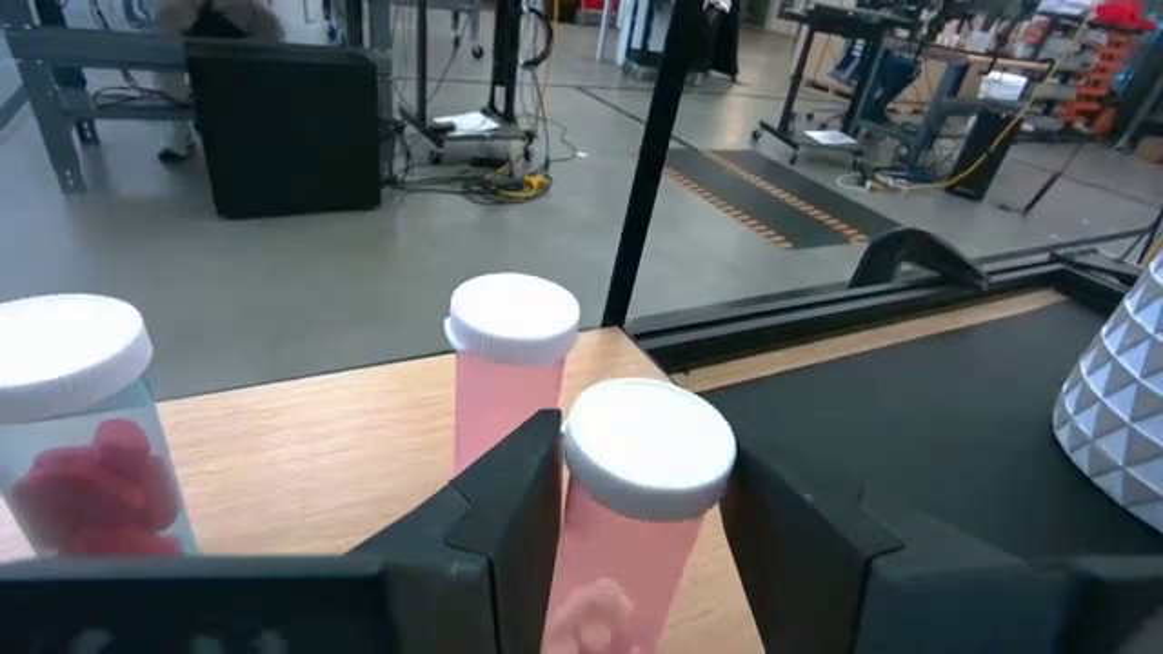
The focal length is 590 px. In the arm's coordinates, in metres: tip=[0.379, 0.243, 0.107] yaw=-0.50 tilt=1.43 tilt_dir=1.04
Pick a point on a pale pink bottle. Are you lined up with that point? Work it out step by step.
Pale pink bottle: pixel (627, 462)
Spot straight below the gripper: (641, 435)
Gap right in the picture: about -0.006 m
Gap up in the picture: about -0.022 m
Picture right, in the arm's axes = (cos(yaw), sin(yaw)) = (cos(-0.50), sin(-0.50)) = (0.878, -0.479)
Picture up, in the arm's axes = (-sin(yaw), cos(yaw)) = (0.479, 0.878)
Move = gap right * picture right + gap up * picture up = -0.006 * (0.878, -0.479) + (-0.022) * (0.479, 0.878) = (-0.016, -0.016) m
New position = tip + move = (0.379, 0.243) + (-0.016, -0.016) = (0.363, 0.227) m
Distance to move = sqrt((-0.016)^2 + (-0.016)^2) = 0.023 m
Lined up (within 0.02 m)? 0.023 >= 0.02, so no
